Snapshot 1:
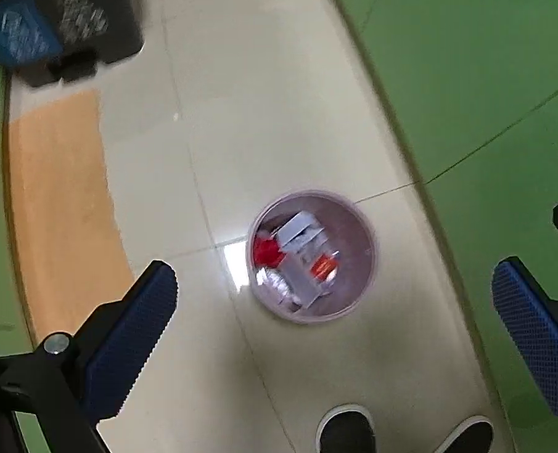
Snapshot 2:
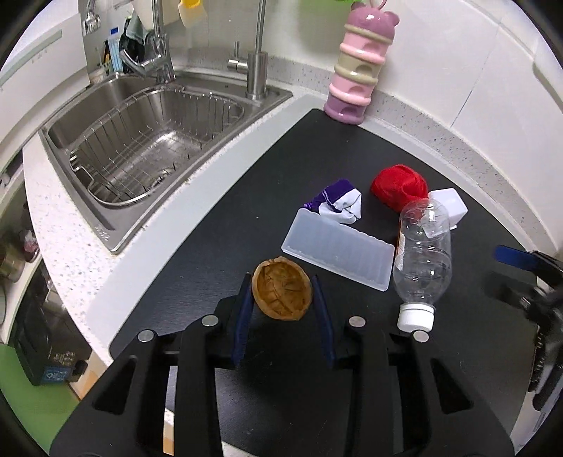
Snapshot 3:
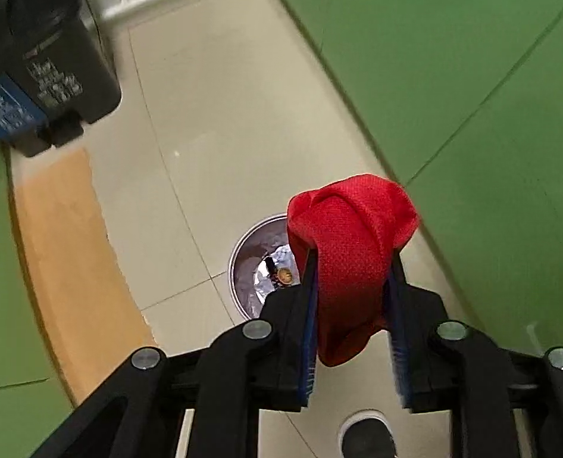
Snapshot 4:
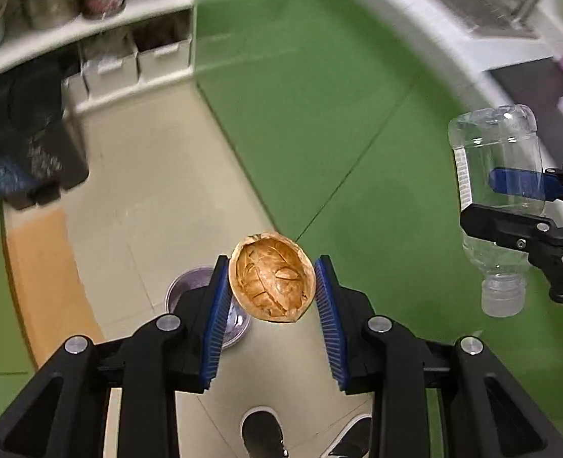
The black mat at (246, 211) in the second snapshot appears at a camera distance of 21.7 cm.
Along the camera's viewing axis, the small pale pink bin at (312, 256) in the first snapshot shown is 72.8 cm out.
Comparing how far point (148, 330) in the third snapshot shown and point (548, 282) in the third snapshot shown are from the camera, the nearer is point (548, 282) in the third snapshot shown.
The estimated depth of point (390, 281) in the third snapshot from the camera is 10.1 cm.
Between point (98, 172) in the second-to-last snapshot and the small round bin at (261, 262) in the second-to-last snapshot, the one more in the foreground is the small round bin at (261, 262) in the second-to-last snapshot.
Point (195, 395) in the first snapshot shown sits 72.7 cm from the camera.
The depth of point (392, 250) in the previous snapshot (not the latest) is 11.0 cm.
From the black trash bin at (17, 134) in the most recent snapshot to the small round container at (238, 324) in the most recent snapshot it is 79.3 cm.
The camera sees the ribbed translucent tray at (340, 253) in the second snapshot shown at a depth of 19.4 cm.
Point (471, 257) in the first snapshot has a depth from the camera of 69.0 cm.
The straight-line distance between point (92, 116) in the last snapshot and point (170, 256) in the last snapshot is 67.1 cm.
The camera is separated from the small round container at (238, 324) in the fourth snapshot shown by 78.1 cm.
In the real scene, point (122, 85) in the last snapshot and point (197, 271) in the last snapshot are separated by 78.8 cm, point to point.
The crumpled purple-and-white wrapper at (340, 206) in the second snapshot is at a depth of 19.8 cm.
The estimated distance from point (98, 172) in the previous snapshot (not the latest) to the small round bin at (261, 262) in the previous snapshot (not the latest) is 49.1 cm.
